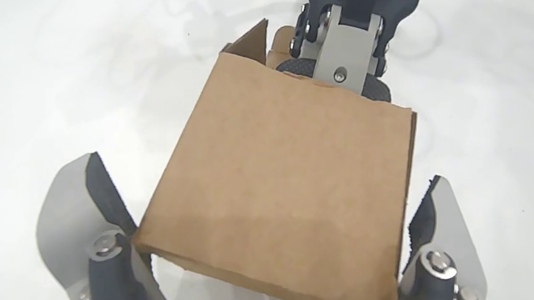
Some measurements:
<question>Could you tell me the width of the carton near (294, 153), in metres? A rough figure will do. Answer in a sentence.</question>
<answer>In reality, the carton near (294, 153) is 0.08 metres wide.</answer>
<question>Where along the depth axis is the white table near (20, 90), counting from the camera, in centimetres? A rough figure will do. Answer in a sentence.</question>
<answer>The distance between the lens and the white table near (20, 90) is 20 centimetres.</answer>
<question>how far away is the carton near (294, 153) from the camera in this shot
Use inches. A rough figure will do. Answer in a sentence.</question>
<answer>Seen from the camera, the carton near (294, 153) lies at a depth of 4 inches.</answer>
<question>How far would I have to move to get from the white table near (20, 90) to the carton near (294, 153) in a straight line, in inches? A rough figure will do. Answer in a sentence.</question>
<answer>The direct distance between the white table near (20, 90) and the carton near (294, 153) works out to 8 inches.</answer>
